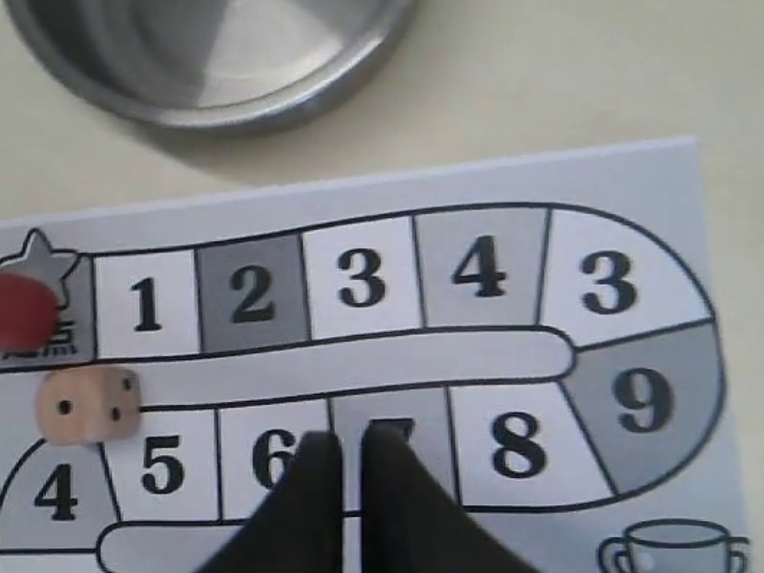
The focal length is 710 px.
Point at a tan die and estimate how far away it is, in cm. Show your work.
Location: (88, 402)
Endpoints: (36, 405), (138, 405)
Apparent size = 138 - 36 = 102 px
Real size ≈ 3.8 cm
Depth = focal length × real size / apparent size = 710 × 3.8 / 102 = 26.5 cm
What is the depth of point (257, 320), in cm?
28.6
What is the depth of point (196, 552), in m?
0.280
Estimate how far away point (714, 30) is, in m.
0.259
